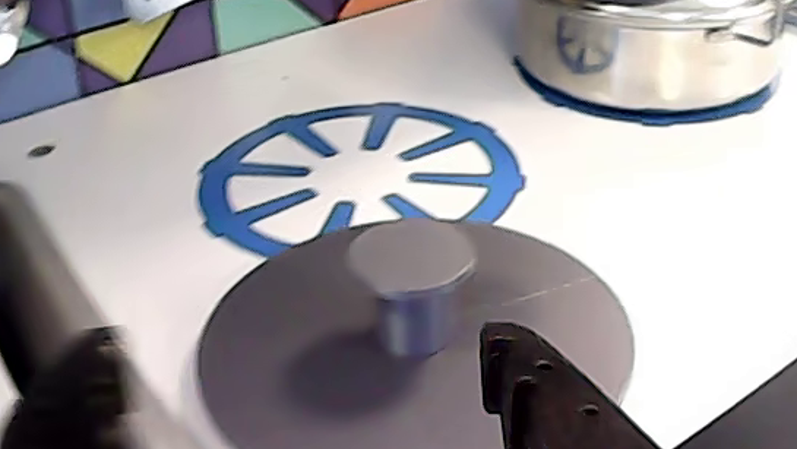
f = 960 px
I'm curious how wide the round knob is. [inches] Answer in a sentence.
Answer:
Edge to edge, the round knob spans 0.8 inches.
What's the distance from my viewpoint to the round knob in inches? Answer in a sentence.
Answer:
The round knob sits 7.9 inches from the camera.
